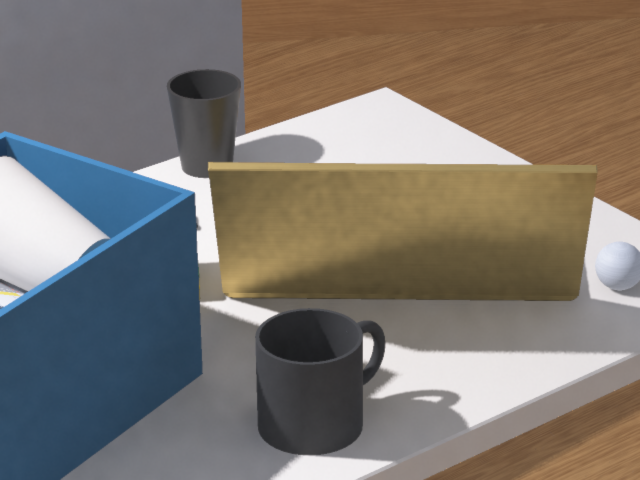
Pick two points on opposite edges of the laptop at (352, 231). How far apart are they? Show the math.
Physical span ≈ 31.0 cm
Edge pixels: (215, 230), (587, 233)
Apparent span = √((587 - 215)² + (233 - 230)²) = 372 px
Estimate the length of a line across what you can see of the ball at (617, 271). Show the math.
Physical span ≈ 4.1 cm
Edge pixels: (617, 242), (617, 289)
Apparent span = 289 - 242 = 47 px
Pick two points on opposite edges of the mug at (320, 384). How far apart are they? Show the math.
Physical span ≈ 11.7 cm
Edge pixels: (320, 309), (320, 454)
Apparent span = 454 - 309 = 145 px
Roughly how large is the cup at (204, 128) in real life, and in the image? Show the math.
Physical span ≈ 10.7 cm
Edge pixels: (204, 69), (204, 177)
Apparent span = 177 - 69 = 108 px
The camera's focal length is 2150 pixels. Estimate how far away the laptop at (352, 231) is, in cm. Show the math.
Depth = focal length × physical span / apparent span = 2150 × 31.0 / 372 = 179.2 cm
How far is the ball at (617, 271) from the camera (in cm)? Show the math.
Depth = focal length × physical span / apparent span = 2150 × 4.1 / 47 = 187.6 cm
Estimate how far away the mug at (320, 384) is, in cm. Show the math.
Depth = focal length × physical span / apparent span = 2150 × 11.7 / 145 = 173.5 cm
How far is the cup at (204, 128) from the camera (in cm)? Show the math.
Depth = focal length × physical span / apparent span = 2150 × 10.7 / 108 = 213.0 cm
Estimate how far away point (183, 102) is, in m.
2.044
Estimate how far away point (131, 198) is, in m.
1.731
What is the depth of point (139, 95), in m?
2.431
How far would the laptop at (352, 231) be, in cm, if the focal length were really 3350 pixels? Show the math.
Depth = focal length × physical span / apparent span = 3350 × 31.0 / 372 = 279.2 cm
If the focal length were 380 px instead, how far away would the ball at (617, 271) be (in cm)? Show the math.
Depth = focal length × physical span / apparent span = 380 × 4.1 / 47 = 33.1 cm
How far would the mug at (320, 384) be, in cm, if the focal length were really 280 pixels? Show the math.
Depth = focal length × physical span / apparent span = 280 × 11.7 / 145 = 22.6 cm
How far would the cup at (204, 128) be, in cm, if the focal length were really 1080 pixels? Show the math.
Depth = focal length × physical span / apparent span = 1080 × 10.7 / 108 = 107.0 cm
